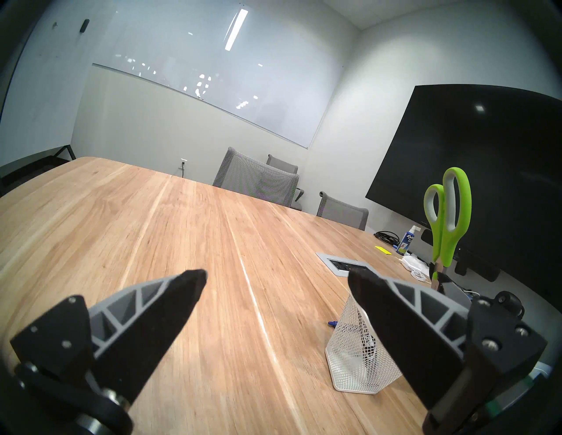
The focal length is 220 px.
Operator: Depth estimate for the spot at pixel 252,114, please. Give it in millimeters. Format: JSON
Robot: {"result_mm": 2460}
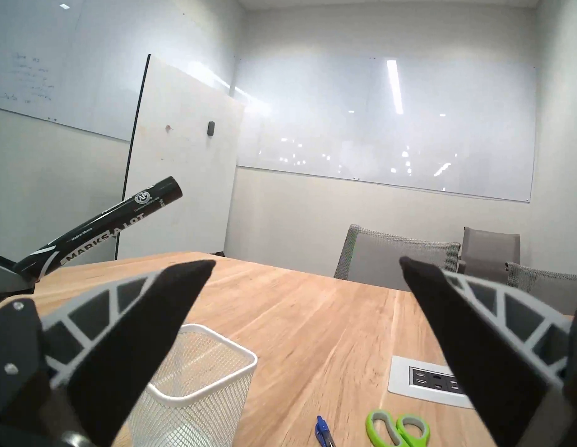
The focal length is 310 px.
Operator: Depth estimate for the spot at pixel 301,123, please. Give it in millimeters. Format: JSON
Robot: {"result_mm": 2920}
